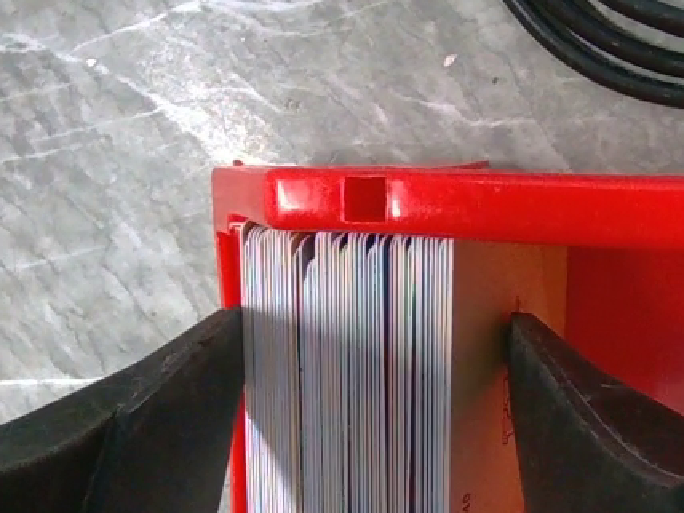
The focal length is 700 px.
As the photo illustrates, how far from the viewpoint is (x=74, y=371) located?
0.236 metres

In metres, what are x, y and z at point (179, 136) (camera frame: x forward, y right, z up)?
(0.208, -0.047, 0.035)

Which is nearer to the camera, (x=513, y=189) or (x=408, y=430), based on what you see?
(x=513, y=189)

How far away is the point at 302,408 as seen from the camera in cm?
13.5

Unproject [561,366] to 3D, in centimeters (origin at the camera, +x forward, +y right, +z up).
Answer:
(10.7, 3.5, -1.7)

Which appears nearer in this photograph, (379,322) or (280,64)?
(379,322)

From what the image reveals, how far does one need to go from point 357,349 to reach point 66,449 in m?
0.061

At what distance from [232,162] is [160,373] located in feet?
0.346

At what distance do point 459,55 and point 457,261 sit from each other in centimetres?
7.6

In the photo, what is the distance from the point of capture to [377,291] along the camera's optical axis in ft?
0.415

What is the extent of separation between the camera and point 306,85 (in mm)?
192

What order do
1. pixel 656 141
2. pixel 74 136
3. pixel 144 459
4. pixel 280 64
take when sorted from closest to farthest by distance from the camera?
pixel 144 459 → pixel 656 141 → pixel 280 64 → pixel 74 136

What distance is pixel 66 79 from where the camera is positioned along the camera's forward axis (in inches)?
8.64

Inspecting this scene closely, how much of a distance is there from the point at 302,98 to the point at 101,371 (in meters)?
0.112

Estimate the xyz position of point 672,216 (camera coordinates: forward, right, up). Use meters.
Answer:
(0.094, 0.047, 0.006)

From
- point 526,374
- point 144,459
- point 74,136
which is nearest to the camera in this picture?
point 144,459

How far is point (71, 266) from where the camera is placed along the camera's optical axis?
0.230 meters

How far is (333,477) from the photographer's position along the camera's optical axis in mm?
133

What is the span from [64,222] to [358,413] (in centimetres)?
14.0

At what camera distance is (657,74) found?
159 millimetres

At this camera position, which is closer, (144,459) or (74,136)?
(144,459)

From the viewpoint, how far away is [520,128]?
0.173 m

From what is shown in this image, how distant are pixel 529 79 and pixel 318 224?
0.080 metres
